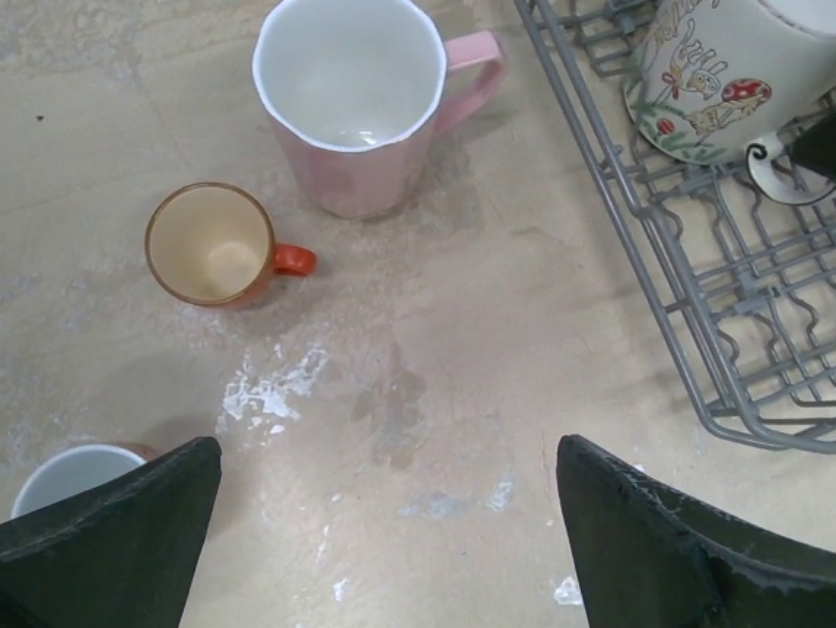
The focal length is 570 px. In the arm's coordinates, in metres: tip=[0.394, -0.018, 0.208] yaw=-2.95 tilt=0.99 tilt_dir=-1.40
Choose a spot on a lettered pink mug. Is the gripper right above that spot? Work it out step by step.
Lettered pink mug: at (350, 72)
Where the gripper would land: (388, 448)
Offset right in the image ≈ -0.022 m
Offset up in the image ≈ 0.195 m
Image right, in the arm's axes = (cos(yaw), sin(yaw)) = (cos(-2.95), sin(-2.95)) = (-0.982, -0.190)
Image up, in the arm's axes = (-sin(yaw), cos(yaw)) = (0.190, -0.982)
Move = offset right × image right + offset up × image up = -0.022 × (-0.982, -0.190) + 0.195 × (0.190, -0.982) = (0.059, -0.187) m
New position = tip + move = (0.394, -0.018) + (0.059, -0.187) = (0.453, -0.205) m
Distance to move = √(0.059² + (-0.187)²) = 0.196 m
Lined up (within 0.02 m)? 0.196 ≥ 0.02, so no
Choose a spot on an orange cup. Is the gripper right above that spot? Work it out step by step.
Orange cup: at (215, 254)
Where the gripper would land: (388, 448)
Offset right in the image ≈ -0.106 m
Offset up in the image ≈ 0.115 m
Image right, in the arm's axes = (cos(yaw), sin(yaw)) = (cos(-2.95), sin(-2.95)) = (-0.982, -0.190)
Image up, in the arm's axes = (-sin(yaw), cos(yaw)) = (0.190, -0.982)
Move = offset right × image right + offset up × image up = -0.106 × (-0.982, -0.190) + 0.115 × (0.190, -0.982) = (0.126, -0.093) m
New position = tip + move = (0.394, -0.018) + (0.126, -0.093) = (0.520, -0.111) m
Distance to move = √(0.126² + (-0.093)²) = 0.157 m
Lined up (within 0.02 m)? 0.157 ≥ 0.02, so no
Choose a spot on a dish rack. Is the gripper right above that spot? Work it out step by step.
Dish rack: at (759, 286)
Where the gripper would land: (388, 448)
Offset right in the image ≈ 0.238 m
Offset up in the image ≈ 0.103 m
Image right, in the arm's axes = (cos(yaw), sin(yaw)) = (cos(-2.95), sin(-2.95)) = (-0.982, -0.190)
Image up, in the arm's axes = (-sin(yaw), cos(yaw)) = (0.190, -0.982)
Move = offset right × image right + offset up × image up = 0.238 × (-0.982, -0.190) + 0.103 × (0.190, -0.982) = (-0.214, -0.146) m
New position = tip + move = (0.394, -0.018) + (-0.214, -0.146) = (0.180, -0.164) m
Distance to move = √((-0.214)² + (-0.146)²) = 0.259 m
Lined up (within 0.02 m)? 0.259 ≥ 0.02, so no
